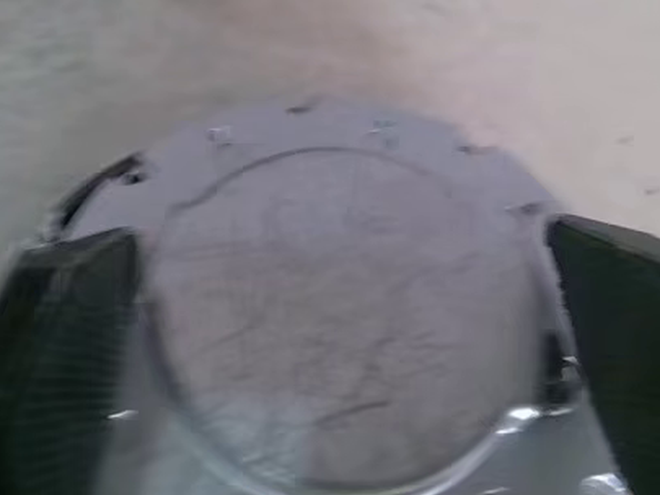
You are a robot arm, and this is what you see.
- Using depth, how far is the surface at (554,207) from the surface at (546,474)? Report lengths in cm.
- 4.5cm.
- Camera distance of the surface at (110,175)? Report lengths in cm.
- 10.9cm.
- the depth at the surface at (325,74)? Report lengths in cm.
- 17.1cm.
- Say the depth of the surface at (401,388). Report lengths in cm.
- 9.1cm.
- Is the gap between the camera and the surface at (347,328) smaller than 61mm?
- No.
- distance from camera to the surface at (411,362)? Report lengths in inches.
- 3.6in.
